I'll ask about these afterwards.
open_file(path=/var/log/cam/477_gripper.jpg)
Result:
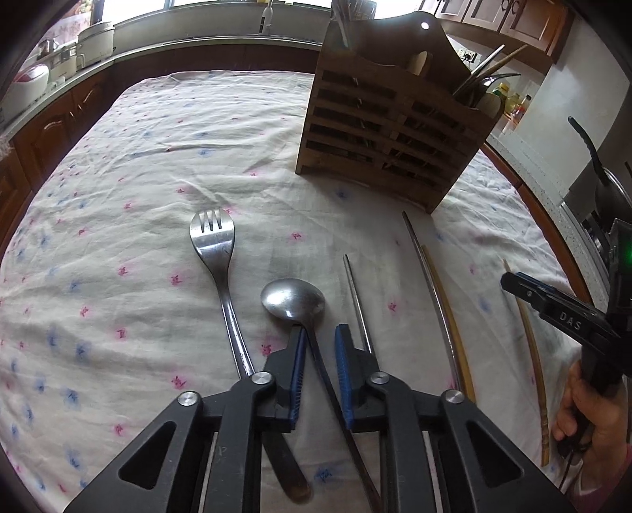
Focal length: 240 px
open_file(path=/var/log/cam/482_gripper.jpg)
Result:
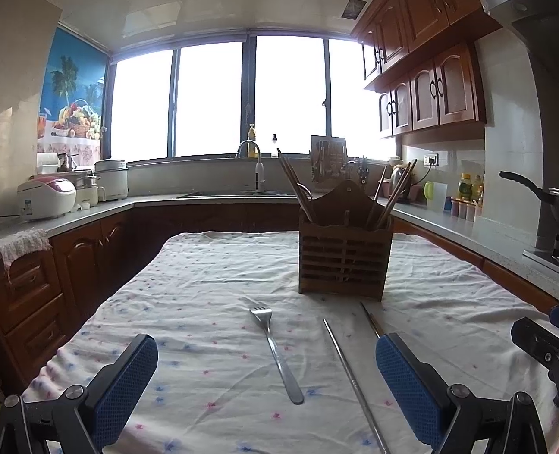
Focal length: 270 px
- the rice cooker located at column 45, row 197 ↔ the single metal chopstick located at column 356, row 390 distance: 1440 millimetres
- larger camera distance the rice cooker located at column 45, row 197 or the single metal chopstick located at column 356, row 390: The rice cooker
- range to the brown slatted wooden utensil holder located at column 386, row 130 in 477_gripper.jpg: 163 millimetres
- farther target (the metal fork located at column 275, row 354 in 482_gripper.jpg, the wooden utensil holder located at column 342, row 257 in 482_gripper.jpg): The wooden utensil holder
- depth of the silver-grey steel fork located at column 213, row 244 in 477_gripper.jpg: 145 millimetres
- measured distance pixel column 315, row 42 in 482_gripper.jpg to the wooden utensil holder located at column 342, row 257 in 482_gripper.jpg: 2717 millimetres
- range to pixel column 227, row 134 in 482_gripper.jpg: 2478 millimetres
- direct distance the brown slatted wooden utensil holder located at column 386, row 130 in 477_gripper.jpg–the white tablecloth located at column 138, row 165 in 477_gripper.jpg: 226 millimetres
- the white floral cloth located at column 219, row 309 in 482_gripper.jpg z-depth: 381 millimetres
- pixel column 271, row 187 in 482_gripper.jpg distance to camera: 2222 millimetres
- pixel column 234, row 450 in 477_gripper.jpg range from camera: 48 millimetres
